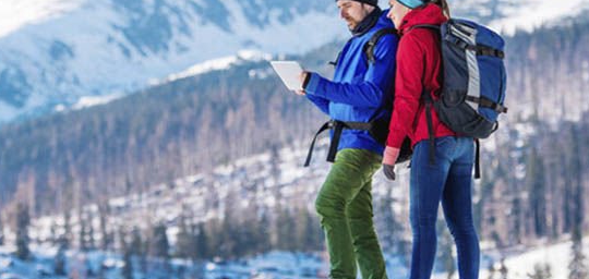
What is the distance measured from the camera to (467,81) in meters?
10.6

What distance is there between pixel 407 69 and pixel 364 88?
0.57 metres

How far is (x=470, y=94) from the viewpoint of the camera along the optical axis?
10590 millimetres

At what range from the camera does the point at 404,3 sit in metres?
10.8

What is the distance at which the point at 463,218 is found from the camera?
1117 cm

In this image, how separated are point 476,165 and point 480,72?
1.24m

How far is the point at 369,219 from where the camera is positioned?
11683mm

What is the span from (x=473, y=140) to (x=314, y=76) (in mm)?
1923

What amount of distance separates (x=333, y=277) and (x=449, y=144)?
6.58 feet

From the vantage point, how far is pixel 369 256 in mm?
11645

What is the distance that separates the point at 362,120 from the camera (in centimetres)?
1112

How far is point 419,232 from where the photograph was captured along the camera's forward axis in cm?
1102

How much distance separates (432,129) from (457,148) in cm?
42

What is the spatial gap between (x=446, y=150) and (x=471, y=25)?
136 cm

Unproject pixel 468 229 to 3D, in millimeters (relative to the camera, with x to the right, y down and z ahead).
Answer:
(1912, 989, 11199)

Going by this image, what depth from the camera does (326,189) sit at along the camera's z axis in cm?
1119

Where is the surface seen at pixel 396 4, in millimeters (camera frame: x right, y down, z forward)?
(1095, -1447, 10908)

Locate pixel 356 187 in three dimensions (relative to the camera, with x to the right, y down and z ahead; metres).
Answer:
(0.68, 0.53, 11.14)
